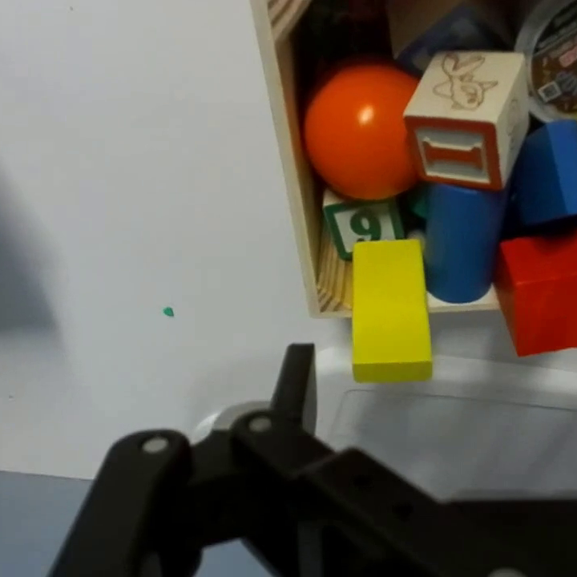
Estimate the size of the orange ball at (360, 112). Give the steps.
Physical size ≈ 4.5 cm
Endpoints: (360, 199), (361, 64)
Size in the image = √((361 − 360)² + (199 − 64)²) = 135 px
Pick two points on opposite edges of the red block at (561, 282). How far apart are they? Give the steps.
Physical size ≈ 4.2 cm
Endpoints: (553, 236), (573, 346)
Size in the image = √((573 − 553)² + (346 − 236)²) = 112 px
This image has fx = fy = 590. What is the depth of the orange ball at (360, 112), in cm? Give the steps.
Distance = focal length × physical size ÷ size in the image = 590 × 4.5 ÷ 135 = 19.7 cm
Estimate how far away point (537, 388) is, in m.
0.369
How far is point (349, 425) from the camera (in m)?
0.397
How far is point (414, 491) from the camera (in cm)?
8.9
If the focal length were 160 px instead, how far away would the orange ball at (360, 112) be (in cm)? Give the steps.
Distance = focal length × physical size ÷ size in the image = 160 × 4.5 ÷ 135 = 5.3 cm
